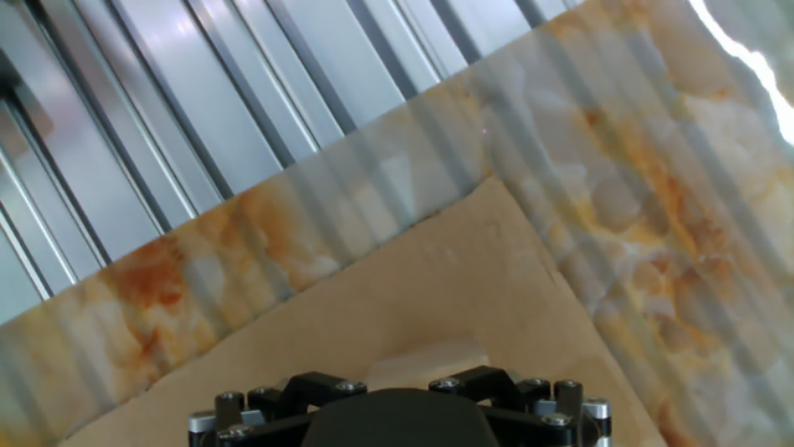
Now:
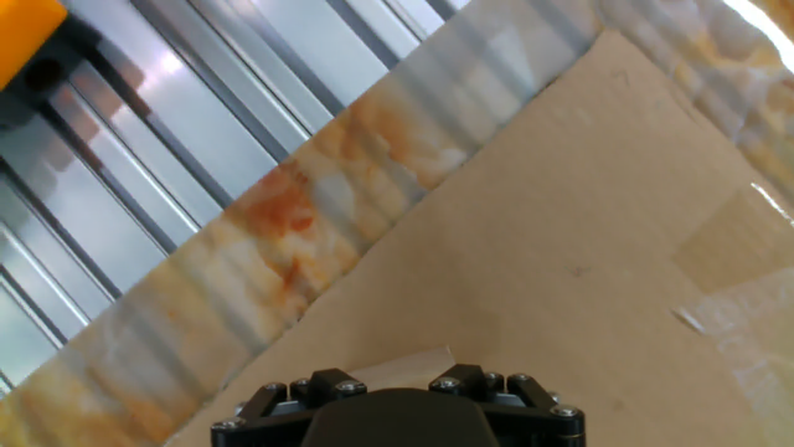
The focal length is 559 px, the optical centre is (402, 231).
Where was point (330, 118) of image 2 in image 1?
[218, 202]
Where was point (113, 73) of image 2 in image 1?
[26, 116]
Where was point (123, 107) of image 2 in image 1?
[29, 152]
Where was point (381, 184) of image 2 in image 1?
[252, 276]
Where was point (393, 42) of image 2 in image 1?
[293, 144]
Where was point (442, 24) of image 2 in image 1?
[341, 137]
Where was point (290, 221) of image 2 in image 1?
[159, 294]
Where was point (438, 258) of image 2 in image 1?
[288, 360]
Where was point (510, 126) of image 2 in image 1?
[383, 248]
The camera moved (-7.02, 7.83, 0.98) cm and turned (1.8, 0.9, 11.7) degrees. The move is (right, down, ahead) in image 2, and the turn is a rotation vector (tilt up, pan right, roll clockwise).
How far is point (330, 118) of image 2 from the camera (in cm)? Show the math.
Match in image 1: (218, 202)
Lens distortion: small
Without the rotation = (218, 202) rotated by (-1.8, -0.9, -11.7) degrees = (208, 258)
Disparity in y = 258 - 118 = 140 px
Pixels from centre = 258 - 231 = 27 px
Depth = (focal length * move down - pixels from centre * move ahead) / disparity = (559 * 7.83 - 27 * 0.98) / 140 = (4376.97 - 26.46) / 140 = 4350.51 / 140 = 31.1 cm
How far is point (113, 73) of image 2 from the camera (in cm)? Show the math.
Match in image 1: (26, 116)
Lens distortion: small
Without the rotation = (26, 116) rotated by (-1.8, -0.9, -11.7) degrees = (1, 213)
Disparity in y = 213 - 73 = 140 px
Pixels from centre = 213 - 231 = -18 px
Depth = (focal length * move down - pixels from centre * move ahead) / disparity = (559 * 7.83 - (-18) * 0.98) / 140 = (4376.97 - (-17.64)) / 140 = 4394.61 / 140 = 31.4 cm
